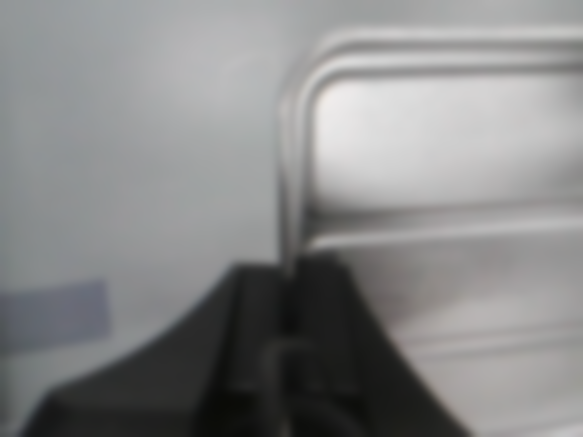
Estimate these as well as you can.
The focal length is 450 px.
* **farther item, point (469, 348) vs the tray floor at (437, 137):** point (469, 348)
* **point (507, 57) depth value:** 12.2 cm
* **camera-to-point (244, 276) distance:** 11.2 cm
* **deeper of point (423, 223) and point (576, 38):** point (423, 223)
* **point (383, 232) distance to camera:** 13.6 cm
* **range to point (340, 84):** 11.6 cm
